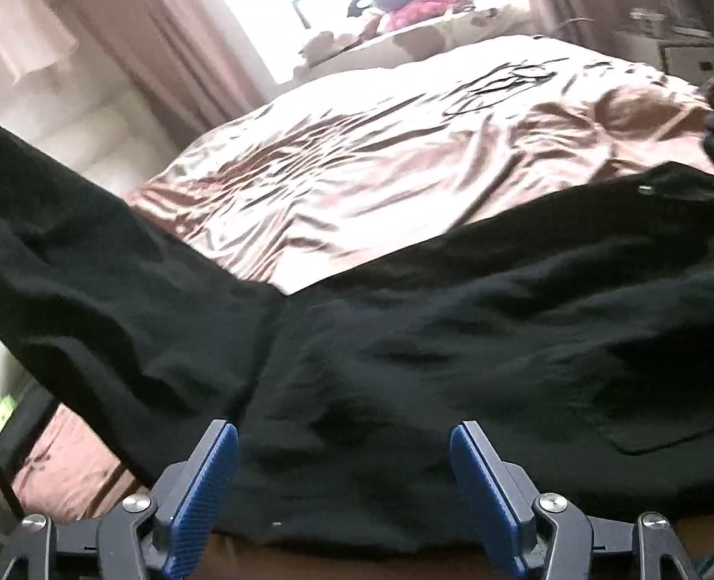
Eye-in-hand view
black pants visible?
yes
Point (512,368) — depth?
around 19.6 cm
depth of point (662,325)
around 16.1 cm
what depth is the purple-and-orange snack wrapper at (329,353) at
can't see any purple-and-orange snack wrapper
